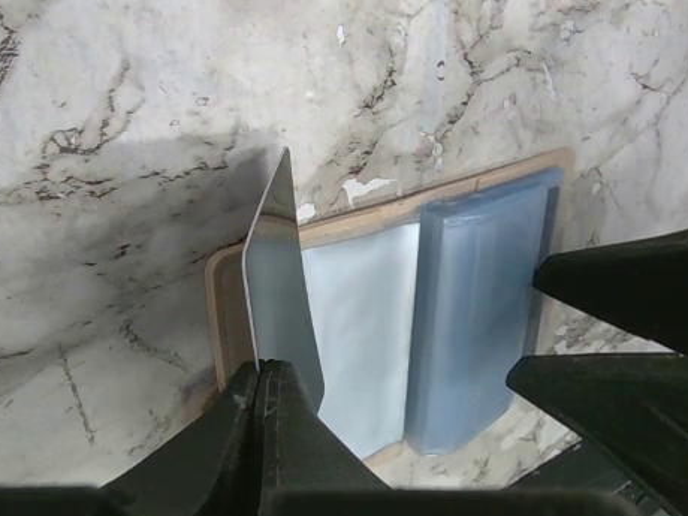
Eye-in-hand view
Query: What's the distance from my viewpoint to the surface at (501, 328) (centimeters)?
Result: The surface at (501, 328) sits about 24.7 centimetres away.
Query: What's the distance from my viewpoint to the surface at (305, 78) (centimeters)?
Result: The surface at (305, 78) sits about 17.1 centimetres away.
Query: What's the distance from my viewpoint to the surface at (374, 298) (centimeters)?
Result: The surface at (374, 298) sits about 20.8 centimetres away.
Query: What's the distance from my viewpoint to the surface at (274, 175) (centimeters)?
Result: The surface at (274, 175) sits about 17.1 centimetres away.
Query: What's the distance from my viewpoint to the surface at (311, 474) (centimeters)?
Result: The surface at (311, 474) sits about 8.1 centimetres away.
